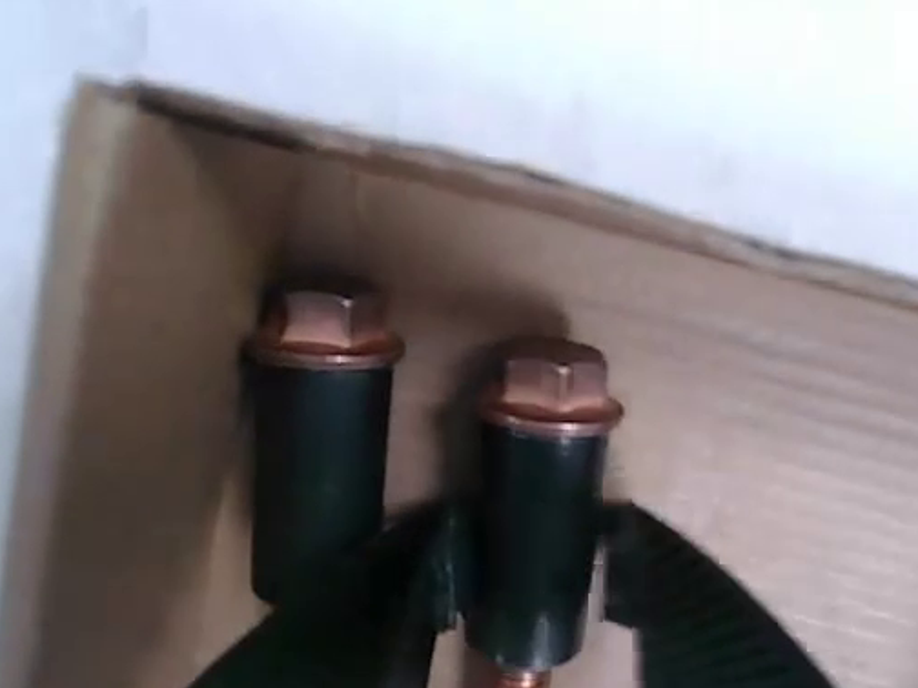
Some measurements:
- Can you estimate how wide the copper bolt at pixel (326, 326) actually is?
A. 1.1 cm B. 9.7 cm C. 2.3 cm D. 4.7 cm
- A.
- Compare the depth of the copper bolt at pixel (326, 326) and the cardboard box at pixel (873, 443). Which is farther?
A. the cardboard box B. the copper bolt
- A.
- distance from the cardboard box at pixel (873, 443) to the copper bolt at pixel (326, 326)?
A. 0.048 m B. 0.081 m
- B.
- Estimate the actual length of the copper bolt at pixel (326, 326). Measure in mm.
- 16 mm
